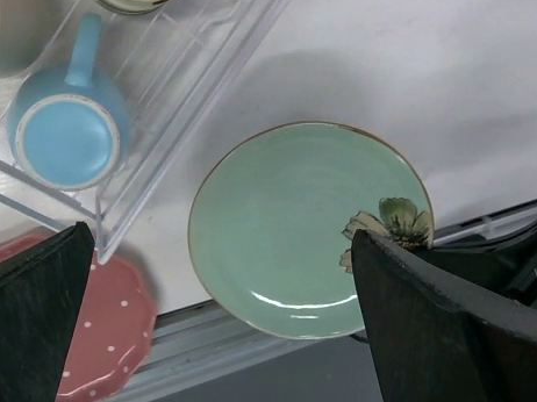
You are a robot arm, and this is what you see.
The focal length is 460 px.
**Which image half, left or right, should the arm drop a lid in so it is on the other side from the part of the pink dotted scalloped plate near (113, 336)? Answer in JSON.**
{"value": "right"}

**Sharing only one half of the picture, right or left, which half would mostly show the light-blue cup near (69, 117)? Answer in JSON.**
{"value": "left"}

